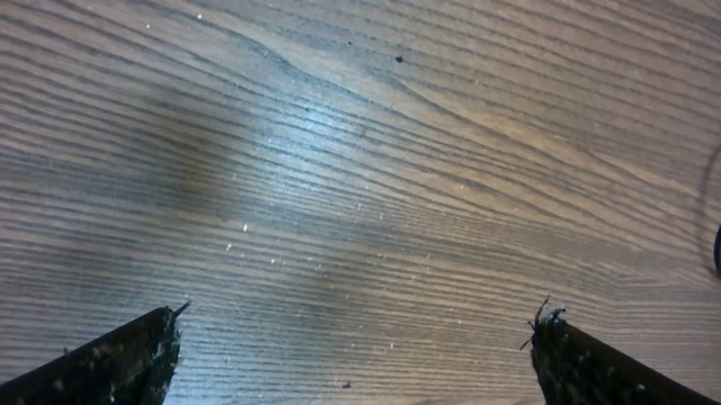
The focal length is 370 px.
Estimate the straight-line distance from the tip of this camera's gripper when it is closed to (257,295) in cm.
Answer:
8.5

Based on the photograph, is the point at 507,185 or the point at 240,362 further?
the point at 507,185

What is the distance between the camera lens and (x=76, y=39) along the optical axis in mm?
134

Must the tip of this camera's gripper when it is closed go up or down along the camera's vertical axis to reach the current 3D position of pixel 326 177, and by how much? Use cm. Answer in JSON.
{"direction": "up", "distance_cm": 4.6}

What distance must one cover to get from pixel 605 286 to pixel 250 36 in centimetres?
26.4

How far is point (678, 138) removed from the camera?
0.846ft

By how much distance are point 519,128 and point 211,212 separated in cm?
16.9

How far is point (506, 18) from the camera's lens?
0.198 m

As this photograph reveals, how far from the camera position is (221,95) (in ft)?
0.501

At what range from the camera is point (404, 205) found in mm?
187

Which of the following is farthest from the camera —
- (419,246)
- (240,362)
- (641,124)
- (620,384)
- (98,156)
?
(641,124)

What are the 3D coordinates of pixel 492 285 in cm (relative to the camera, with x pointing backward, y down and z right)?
(-21.2, 4.8, 7.6)

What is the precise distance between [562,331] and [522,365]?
0.168 meters

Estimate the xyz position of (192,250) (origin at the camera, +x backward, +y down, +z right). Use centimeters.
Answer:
(-15.5, 2.0, -7.2)

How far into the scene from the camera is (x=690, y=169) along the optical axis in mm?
265

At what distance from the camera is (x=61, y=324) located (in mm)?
141

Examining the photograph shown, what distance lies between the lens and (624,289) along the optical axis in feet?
0.831

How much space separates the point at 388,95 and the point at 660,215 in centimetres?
22.5

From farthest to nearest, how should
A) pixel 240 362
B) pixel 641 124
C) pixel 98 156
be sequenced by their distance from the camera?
pixel 641 124 → pixel 240 362 → pixel 98 156

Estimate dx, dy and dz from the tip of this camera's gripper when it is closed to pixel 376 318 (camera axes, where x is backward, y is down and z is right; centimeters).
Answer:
(-9.3, 2.6, 0.9)

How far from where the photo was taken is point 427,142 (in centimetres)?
18.8

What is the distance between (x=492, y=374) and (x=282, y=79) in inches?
7.99

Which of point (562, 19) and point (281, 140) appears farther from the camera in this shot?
point (562, 19)

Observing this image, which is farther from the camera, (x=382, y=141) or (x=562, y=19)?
(x=562, y=19)

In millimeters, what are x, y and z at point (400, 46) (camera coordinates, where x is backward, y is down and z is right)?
(-178, -77, 19)

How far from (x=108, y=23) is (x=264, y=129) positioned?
0.223ft

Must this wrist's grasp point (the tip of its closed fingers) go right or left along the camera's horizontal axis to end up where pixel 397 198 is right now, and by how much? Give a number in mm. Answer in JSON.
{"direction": "right", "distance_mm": 19}
